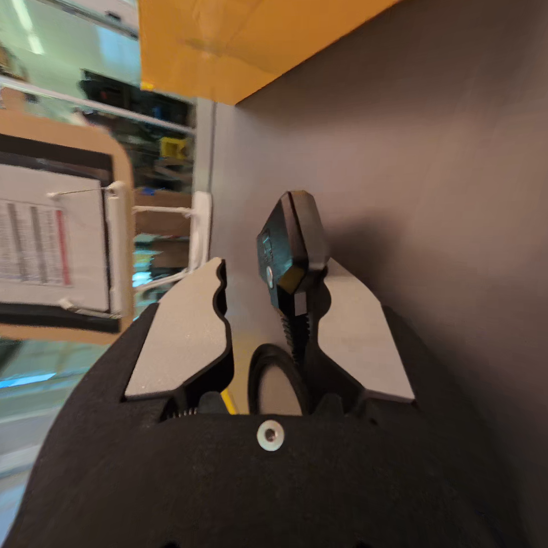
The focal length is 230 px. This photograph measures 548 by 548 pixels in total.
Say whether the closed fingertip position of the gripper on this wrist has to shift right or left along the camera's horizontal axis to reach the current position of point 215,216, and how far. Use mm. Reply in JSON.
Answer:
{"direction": "left", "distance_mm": 95}

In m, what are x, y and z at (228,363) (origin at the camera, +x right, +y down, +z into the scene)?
(-0.015, 0.029, 0.074)

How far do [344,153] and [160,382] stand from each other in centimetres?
14.1

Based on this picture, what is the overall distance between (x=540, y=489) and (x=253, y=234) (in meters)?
0.229

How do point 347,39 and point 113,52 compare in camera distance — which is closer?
point 347,39

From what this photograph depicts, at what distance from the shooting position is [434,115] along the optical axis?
91 millimetres

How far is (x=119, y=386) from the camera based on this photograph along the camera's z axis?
0.062 m

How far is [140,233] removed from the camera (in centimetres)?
276.5

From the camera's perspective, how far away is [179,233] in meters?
2.952

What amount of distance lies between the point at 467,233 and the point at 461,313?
0.095ft

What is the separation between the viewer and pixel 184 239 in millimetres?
3261

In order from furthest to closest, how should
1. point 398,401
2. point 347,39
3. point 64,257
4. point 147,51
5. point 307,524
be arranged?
point 64,257 > point 147,51 > point 347,39 > point 398,401 > point 307,524

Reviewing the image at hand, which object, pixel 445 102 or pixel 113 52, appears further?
pixel 113 52

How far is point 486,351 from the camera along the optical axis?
77mm

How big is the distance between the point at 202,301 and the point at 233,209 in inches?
8.97

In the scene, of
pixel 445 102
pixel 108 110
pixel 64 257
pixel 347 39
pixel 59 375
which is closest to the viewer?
pixel 445 102

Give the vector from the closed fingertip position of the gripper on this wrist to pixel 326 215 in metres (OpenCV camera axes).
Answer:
(0.035, -0.029, 0.002)

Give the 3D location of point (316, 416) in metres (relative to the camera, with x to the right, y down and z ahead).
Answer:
(0.010, 0.035, 0.056)

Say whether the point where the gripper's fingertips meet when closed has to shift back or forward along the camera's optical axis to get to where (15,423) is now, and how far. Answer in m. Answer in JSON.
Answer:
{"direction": "forward", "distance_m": 2.224}

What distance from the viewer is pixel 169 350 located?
72 millimetres

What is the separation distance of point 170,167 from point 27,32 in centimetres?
209.0

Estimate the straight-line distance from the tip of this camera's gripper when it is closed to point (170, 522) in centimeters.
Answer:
11.8

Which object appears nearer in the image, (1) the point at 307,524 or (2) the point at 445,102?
(1) the point at 307,524

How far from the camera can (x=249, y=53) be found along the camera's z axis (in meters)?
0.157

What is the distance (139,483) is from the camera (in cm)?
4.3

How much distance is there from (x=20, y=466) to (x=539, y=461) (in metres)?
3.943

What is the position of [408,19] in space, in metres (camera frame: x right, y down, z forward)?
(0.059, -0.111, 0.101)
